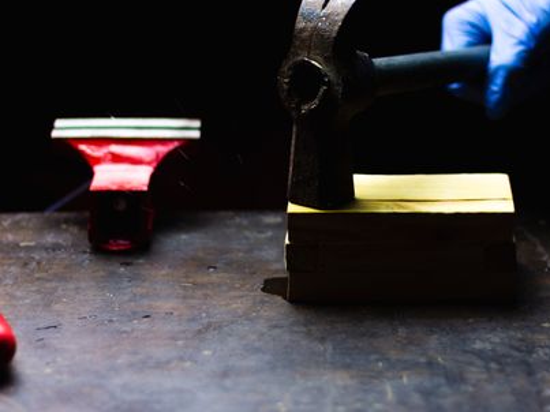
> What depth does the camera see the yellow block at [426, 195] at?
Approx. 34.4 in
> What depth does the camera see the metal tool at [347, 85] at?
Approx. 32.6 in
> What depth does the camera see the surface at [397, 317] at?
Approx. 32.8 in
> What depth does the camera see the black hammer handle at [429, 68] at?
Approx. 35.5 in
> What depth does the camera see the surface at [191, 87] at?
Approx. 44.6 in
